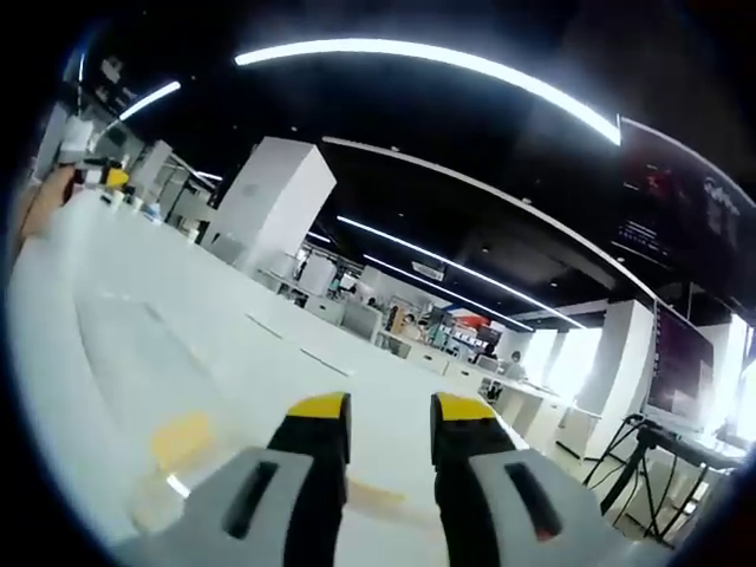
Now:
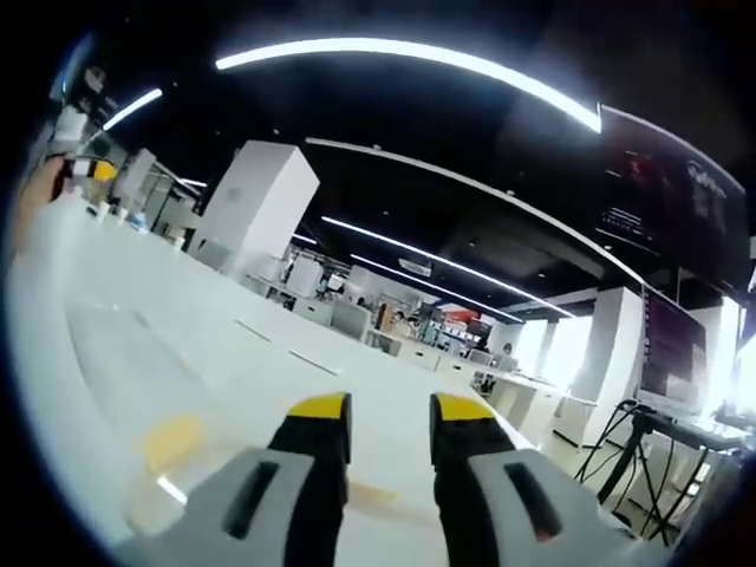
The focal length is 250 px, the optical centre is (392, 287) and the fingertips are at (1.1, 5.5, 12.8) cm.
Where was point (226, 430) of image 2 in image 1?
[235, 428]
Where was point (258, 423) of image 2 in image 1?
[267, 421]
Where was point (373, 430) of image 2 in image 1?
[377, 431]
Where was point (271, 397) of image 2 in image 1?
[281, 394]
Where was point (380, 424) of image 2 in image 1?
[385, 425]
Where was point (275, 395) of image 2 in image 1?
[285, 392]
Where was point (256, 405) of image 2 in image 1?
[267, 403]
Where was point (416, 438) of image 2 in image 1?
[418, 439]
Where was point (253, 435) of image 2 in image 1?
[262, 433]
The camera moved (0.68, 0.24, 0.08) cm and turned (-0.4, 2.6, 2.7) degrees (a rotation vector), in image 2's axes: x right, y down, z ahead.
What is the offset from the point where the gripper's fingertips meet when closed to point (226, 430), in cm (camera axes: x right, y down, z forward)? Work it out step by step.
Same point in image 1: (235, 428)
Lens distortion: too large to triangulate
Depth ≈ 15.8 cm
Right of the camera ≈ -14.9 cm
Down from the camera ≈ 12.8 cm
From the fingertips = (right, down, depth) - fingertips = (-14.9, 12.8, 15.8) - (1.1, 5.5, 12.8) = (-16.0, 7.3, 3.0) cm
Between the fingers? no
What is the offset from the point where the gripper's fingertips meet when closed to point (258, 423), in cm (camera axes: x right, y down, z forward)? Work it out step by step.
Same point in image 1: (267, 421)
Lens distortion: too large to triangulate
Depth ≈ 19.7 cm
Right of the camera ≈ -13.5 cm
Down from the camera ≈ 13.8 cm
From the fingertips = (right, down, depth) - fingertips = (-13.5, 13.8, 19.7) - (1.1, 5.5, 12.8) = (-14.6, 8.3, 6.9) cm
Between the fingers? no
